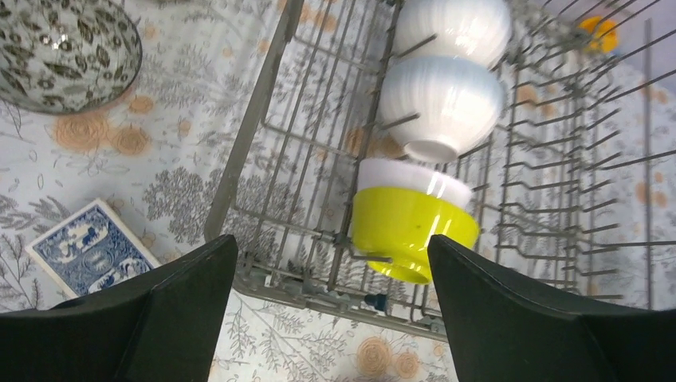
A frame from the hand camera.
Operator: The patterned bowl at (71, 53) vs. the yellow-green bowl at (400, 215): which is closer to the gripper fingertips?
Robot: the yellow-green bowl
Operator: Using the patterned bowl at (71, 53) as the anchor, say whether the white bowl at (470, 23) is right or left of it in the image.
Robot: right
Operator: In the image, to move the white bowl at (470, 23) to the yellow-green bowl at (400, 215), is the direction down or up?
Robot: down
